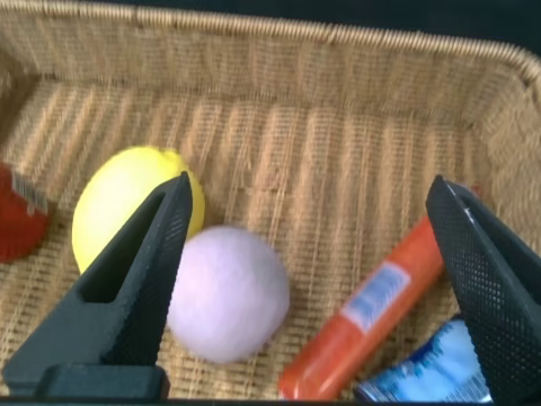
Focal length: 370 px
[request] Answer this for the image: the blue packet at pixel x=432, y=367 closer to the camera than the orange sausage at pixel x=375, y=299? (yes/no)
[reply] yes
